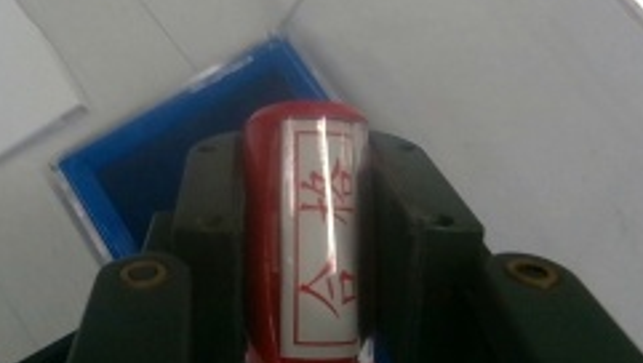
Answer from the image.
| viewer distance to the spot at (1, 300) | 16.6 cm |
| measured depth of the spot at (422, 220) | 7.7 cm |
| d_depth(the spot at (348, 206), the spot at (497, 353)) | 2.3 cm |
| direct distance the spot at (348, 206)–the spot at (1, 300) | 13.0 cm |
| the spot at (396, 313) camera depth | 8.3 cm |
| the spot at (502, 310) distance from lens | 6.8 cm |
